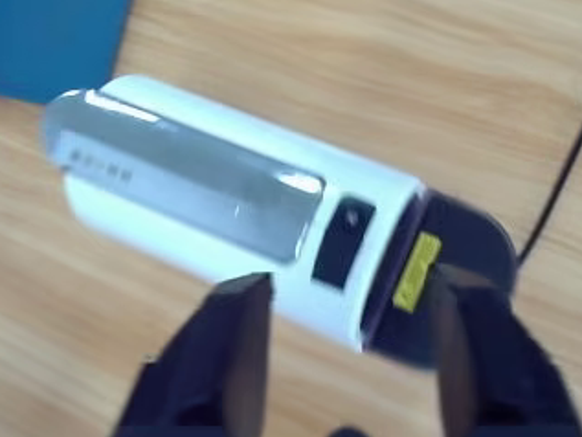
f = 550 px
Question: Tell me: the surface at (105, 432) or the surface at (533, 239), which is nearer the camera?
Answer: surface at (533, 239)

Question: Range to the surface at (250, 210) (metres)? Round it. Number only.
Answer: 0.30

Question: Which has the lower depth value, the surface at (17, 10) or the surface at (309, 355)?
Answer: surface at (309, 355)

Question: I'd like to know which is nearer the camera: the surface at (353, 131) or the surface at (155, 171).
Answer: surface at (155, 171)

Question: I'd like to know the distance between the surface at (17, 10) and the surface at (533, 239). In metres, please. Round it. Number only.
Answer: 0.58

